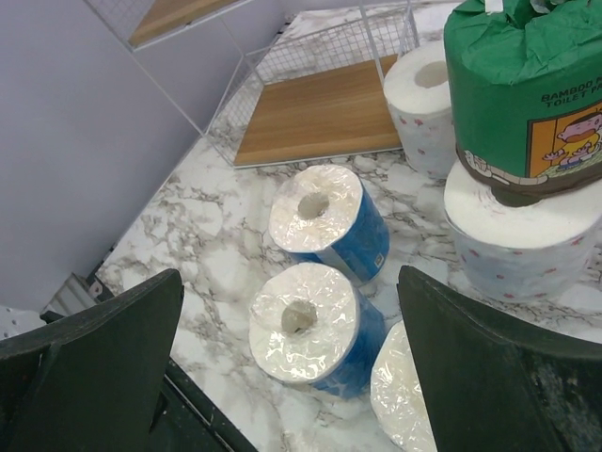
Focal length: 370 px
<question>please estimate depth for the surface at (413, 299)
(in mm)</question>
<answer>127 millimeters</answer>
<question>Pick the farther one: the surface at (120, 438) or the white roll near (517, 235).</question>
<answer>The white roll near (517, 235)</answer>
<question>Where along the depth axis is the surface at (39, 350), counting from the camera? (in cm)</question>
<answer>7 centimeters</answer>
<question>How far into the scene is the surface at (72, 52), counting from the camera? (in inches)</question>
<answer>23 inches</answer>
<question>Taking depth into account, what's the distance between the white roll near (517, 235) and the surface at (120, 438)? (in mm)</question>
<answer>270 millimeters</answer>
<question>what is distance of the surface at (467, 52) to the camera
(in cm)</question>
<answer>22 centimeters</answer>
